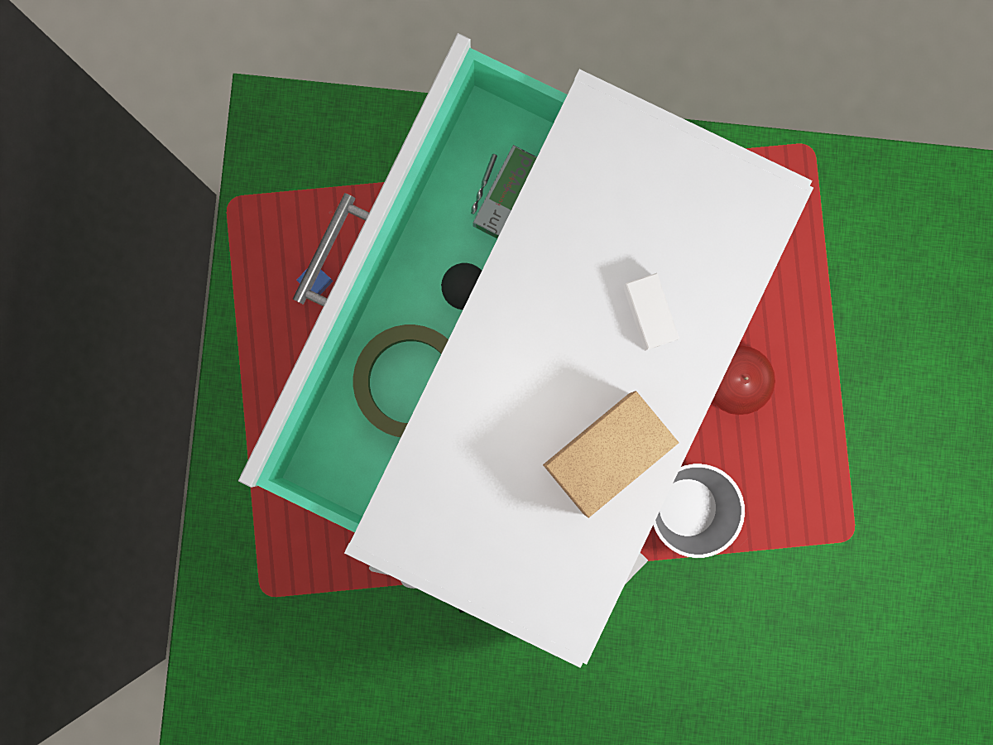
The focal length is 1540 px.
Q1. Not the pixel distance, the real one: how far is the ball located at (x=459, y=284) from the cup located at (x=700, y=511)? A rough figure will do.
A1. It's about 0.4 meters.

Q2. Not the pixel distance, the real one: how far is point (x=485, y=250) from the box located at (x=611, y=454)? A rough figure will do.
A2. It's about 0.3 meters.

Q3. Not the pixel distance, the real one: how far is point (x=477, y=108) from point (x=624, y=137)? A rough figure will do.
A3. It's about 0.2 meters.

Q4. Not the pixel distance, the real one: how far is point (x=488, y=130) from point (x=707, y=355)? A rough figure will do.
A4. It's about 0.3 meters.

